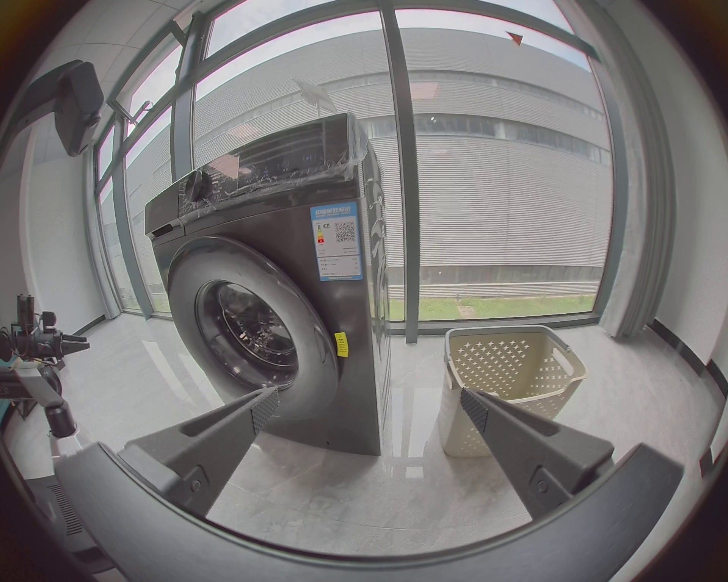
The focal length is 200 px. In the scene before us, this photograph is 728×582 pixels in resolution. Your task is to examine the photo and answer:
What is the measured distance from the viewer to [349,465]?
1.613 feet

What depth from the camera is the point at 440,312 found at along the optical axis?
1102 millimetres

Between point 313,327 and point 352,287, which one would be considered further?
point 313,327

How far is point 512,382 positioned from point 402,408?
430 mm

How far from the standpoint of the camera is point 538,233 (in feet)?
2.685

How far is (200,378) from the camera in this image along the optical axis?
84.0 cm

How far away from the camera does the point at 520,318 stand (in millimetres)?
1044

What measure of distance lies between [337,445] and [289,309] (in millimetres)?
489

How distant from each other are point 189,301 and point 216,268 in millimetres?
161

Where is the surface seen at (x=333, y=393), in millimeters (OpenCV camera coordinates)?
(-69, 226, 400)

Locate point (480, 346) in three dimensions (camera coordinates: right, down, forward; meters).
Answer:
(0.368, 0.177, 0.559)

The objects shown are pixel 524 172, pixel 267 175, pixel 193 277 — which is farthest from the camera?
pixel 524 172

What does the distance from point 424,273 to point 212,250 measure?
92.4 cm

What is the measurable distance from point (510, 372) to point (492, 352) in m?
0.138

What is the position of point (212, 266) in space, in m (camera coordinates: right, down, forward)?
(-0.300, -0.049, 0.328)

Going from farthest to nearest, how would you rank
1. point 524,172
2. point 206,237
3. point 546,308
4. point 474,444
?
point 546,308 > point 524,172 > point 474,444 > point 206,237

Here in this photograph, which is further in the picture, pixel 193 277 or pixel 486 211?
pixel 486 211

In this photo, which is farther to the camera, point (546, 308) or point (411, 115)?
point (546, 308)

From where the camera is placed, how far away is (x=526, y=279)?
94.4cm

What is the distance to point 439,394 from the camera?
722mm

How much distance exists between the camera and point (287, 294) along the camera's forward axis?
32.2 centimetres

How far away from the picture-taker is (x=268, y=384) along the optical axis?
45.5 centimetres

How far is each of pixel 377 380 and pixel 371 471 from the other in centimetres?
38.4
